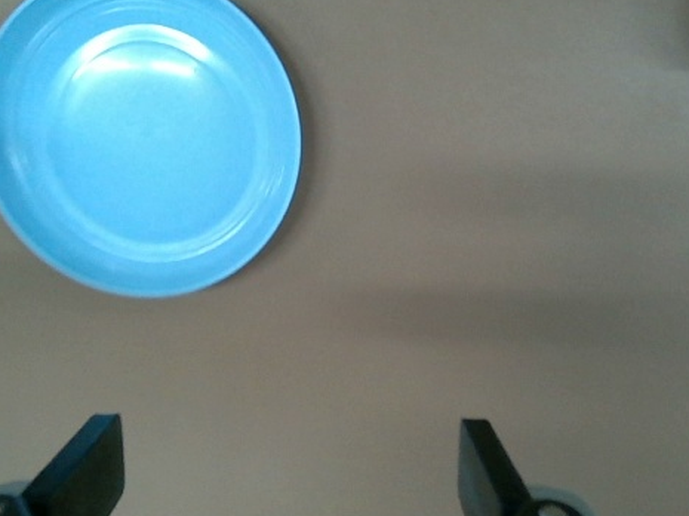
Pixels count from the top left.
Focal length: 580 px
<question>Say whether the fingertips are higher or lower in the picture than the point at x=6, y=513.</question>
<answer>Higher.</answer>
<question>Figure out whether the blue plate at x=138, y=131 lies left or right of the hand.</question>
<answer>Left.</answer>
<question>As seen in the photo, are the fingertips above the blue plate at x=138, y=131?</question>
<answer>No.</answer>
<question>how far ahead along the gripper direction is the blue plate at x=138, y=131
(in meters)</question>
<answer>Approx. 0.211 meters.</answer>
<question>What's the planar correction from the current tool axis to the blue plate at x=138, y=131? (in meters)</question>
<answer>Left by 0.111 meters; up by 0.094 meters.</answer>
